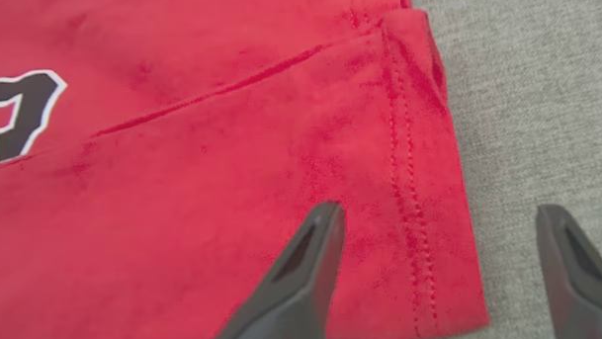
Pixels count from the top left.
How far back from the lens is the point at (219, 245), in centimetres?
14.9 cm
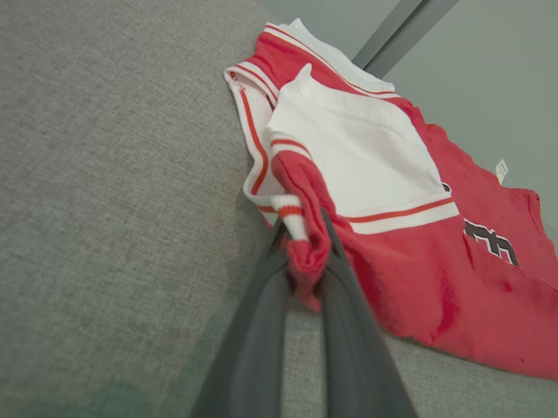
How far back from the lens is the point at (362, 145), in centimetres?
18.7 cm
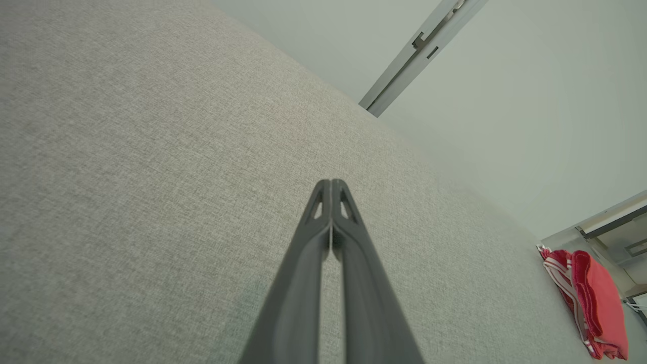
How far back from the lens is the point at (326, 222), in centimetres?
7.7 cm
